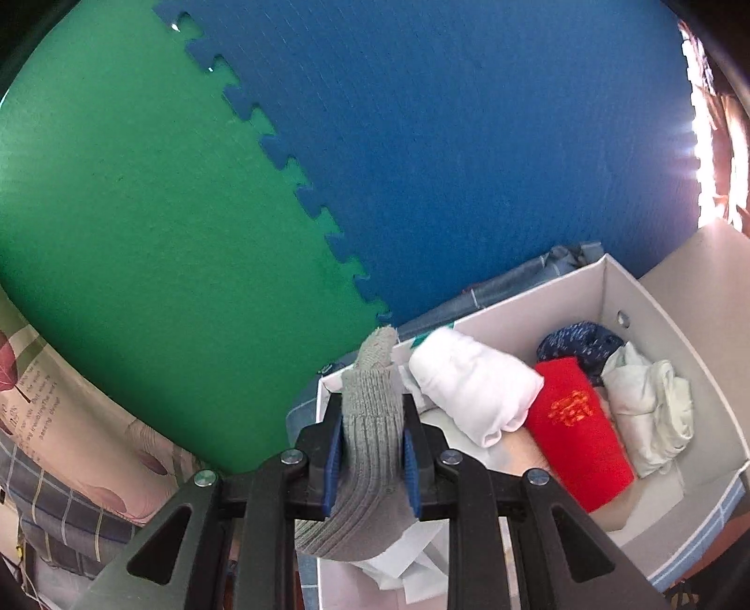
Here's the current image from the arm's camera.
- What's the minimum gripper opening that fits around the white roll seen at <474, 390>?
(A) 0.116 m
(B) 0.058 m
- B
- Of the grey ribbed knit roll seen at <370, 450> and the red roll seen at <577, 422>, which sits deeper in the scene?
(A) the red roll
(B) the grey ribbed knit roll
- A
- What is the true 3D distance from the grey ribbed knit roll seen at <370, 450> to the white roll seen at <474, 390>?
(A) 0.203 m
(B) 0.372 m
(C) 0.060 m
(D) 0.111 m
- D
